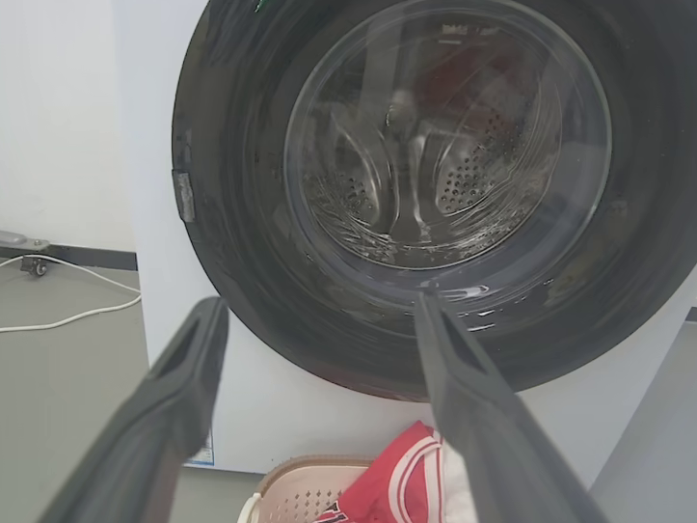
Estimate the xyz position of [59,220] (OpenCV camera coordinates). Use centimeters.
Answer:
(-69.9, -9.9, 112.2)

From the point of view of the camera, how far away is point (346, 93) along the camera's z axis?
443 millimetres

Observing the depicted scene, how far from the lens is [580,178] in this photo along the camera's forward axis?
464 millimetres

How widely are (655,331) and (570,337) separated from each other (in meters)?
0.128

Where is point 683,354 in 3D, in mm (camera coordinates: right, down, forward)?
(765, 213, 1066)

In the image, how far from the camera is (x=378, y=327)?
1.648 feet

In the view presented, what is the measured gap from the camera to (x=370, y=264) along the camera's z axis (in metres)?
0.536

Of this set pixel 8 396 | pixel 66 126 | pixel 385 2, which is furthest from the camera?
pixel 66 126

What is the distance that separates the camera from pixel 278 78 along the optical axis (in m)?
0.408

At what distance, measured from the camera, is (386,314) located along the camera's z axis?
1.665 ft

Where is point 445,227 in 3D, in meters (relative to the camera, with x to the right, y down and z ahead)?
(0.106, -0.037, 0.521)

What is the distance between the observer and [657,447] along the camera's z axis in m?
0.813

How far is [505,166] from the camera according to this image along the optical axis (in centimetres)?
48.6

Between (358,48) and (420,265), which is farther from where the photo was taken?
(420,265)

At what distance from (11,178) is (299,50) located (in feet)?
3.292

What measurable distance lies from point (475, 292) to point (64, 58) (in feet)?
3.132

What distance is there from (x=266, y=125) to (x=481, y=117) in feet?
0.667

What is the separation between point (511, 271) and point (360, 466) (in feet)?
0.937

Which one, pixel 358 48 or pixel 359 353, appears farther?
pixel 359 353

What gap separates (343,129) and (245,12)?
0.139 metres

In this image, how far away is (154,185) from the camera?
464mm

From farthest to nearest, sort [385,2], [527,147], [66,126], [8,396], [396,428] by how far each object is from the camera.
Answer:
1. [66,126]
2. [8,396]
3. [396,428]
4. [527,147]
5. [385,2]

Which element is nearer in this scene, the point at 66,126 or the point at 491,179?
the point at 491,179
